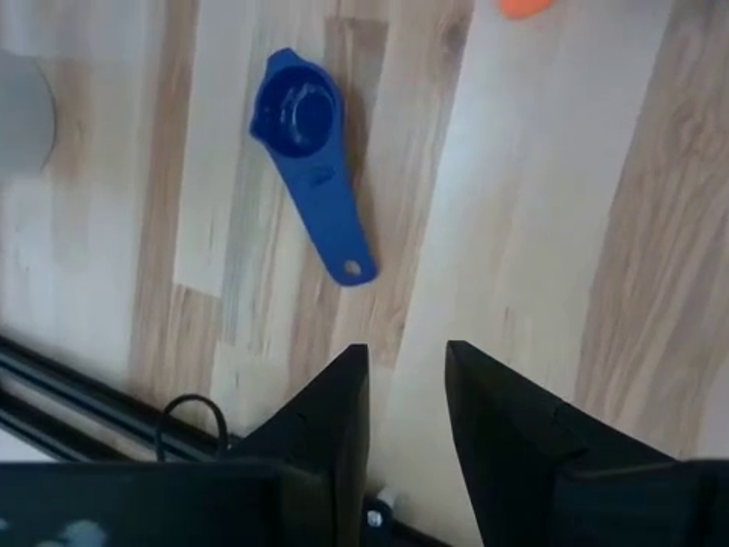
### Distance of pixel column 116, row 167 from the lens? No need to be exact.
About 36cm.

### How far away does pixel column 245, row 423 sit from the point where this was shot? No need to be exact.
About 34cm.

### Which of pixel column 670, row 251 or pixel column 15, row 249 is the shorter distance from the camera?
Pixel column 670, row 251.

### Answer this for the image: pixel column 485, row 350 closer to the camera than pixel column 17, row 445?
Yes.

